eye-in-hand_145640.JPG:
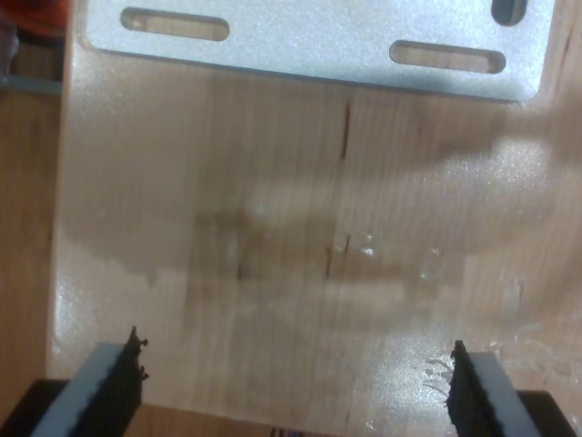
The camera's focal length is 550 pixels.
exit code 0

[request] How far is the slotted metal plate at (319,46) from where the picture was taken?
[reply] 16.1 centimeters
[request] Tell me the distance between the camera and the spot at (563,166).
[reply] 16.2 centimeters
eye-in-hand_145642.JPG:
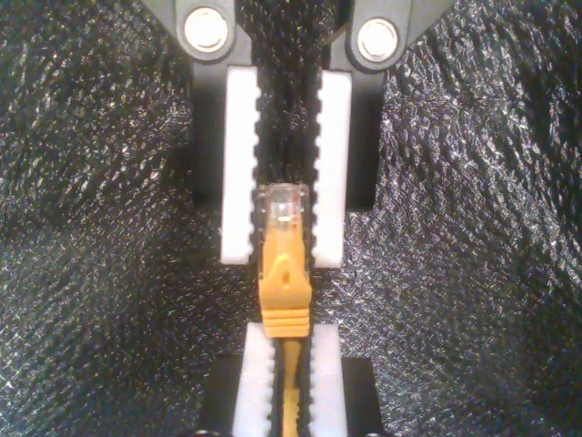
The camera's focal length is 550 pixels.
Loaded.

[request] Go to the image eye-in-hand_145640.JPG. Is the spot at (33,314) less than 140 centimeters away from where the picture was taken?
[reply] yes
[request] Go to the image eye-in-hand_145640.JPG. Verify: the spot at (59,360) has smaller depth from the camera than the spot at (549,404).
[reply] no
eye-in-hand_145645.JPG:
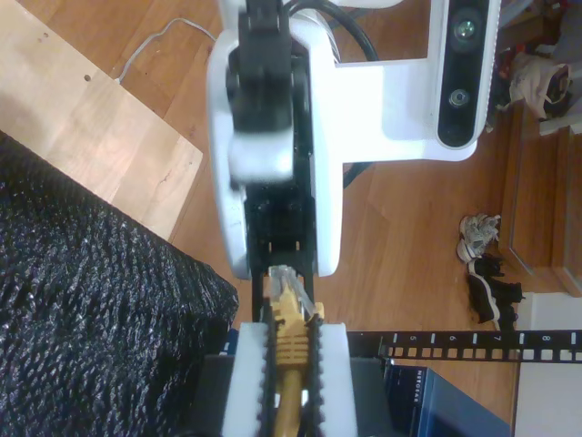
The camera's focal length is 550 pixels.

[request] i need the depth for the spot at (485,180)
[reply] 373.4 centimeters
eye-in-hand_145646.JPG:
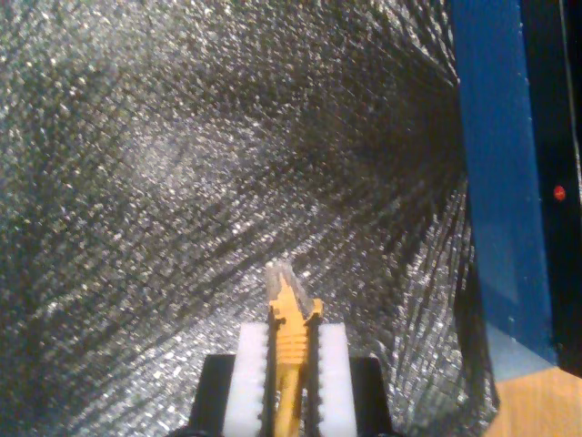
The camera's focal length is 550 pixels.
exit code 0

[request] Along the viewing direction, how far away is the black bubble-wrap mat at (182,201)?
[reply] 33.1 centimeters
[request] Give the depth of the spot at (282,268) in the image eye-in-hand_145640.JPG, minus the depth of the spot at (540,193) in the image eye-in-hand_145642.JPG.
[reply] -22.2 centimeters
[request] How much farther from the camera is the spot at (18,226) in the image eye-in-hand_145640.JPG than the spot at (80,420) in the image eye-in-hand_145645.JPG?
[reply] 31.1 centimeters
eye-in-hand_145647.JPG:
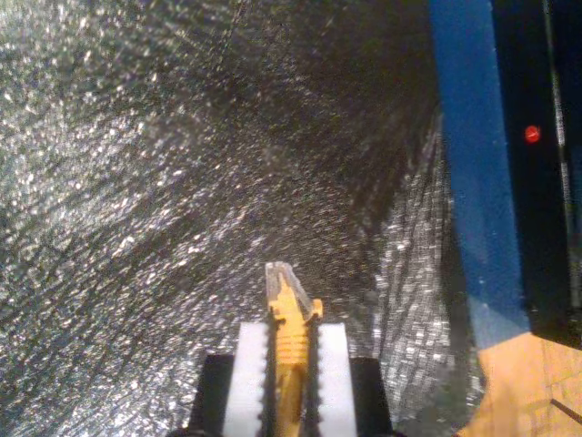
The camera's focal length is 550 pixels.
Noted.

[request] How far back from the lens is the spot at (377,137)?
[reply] 29.4 centimeters
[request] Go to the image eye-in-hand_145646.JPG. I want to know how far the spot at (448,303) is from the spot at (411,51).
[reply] 16.9 centimeters
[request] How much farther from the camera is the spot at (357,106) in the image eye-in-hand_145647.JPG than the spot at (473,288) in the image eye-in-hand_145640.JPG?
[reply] 11.7 centimeters
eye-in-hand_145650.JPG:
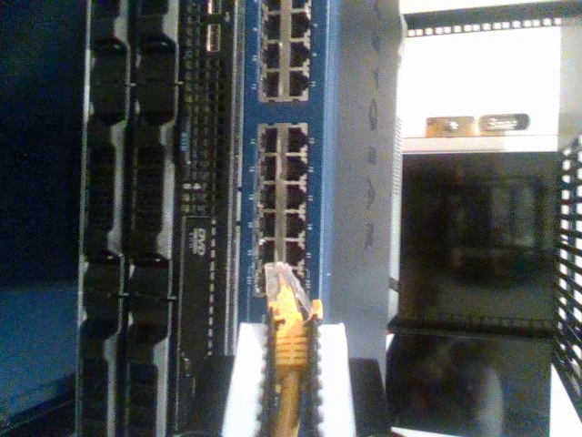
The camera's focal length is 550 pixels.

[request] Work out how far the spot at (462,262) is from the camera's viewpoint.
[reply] 90.6 centimeters
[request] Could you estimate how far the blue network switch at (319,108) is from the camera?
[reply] 27.3 centimeters
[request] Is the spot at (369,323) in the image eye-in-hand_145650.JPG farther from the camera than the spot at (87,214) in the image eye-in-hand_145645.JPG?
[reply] no
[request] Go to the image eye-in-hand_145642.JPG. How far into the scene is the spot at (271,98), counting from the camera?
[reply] 39.2 centimeters
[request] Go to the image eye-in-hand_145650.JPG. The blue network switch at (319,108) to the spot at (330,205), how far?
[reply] 4.9 centimeters
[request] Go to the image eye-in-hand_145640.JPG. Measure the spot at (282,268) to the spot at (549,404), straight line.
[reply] 9.1 centimeters
